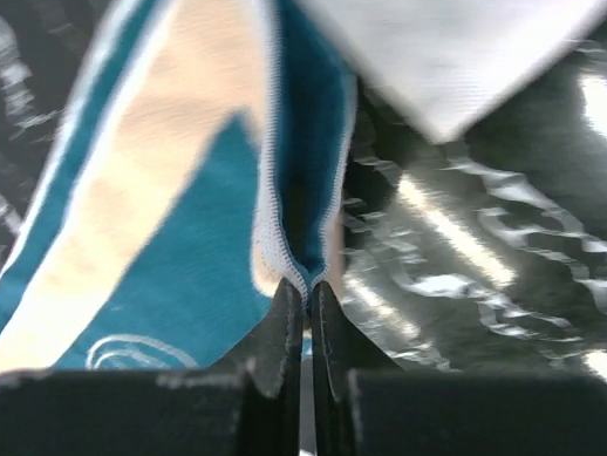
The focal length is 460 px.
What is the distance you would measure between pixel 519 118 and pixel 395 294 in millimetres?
108

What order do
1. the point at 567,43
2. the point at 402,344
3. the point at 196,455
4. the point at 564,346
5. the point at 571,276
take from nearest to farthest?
1. the point at 196,455
2. the point at 567,43
3. the point at 571,276
4. the point at 564,346
5. the point at 402,344

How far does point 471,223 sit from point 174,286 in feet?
0.60

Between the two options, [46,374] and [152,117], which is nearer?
[46,374]

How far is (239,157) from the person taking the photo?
0.726 feet

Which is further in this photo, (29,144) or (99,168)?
(29,144)

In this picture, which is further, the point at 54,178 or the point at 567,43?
the point at 54,178

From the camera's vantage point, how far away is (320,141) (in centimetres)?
19.1

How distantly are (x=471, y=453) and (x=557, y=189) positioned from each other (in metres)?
0.18

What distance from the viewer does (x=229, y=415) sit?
34 mm

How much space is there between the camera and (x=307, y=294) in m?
0.13

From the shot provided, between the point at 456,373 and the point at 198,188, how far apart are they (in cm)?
21.8

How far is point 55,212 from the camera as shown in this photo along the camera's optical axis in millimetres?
305

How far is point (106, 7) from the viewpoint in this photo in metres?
0.21

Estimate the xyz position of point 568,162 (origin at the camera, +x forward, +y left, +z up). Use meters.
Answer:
(0.174, -0.102, 0.025)

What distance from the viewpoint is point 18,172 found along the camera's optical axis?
306 millimetres

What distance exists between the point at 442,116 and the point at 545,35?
45mm

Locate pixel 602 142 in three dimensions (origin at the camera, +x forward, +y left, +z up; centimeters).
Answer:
(16.6, -11.1, 3.2)

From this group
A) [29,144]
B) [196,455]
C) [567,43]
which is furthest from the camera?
[29,144]

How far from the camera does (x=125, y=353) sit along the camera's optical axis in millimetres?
357

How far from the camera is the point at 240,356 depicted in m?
0.09

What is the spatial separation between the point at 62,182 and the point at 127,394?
0.29m

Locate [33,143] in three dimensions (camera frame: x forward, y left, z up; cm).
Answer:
(28.4, 16.6, 5.2)
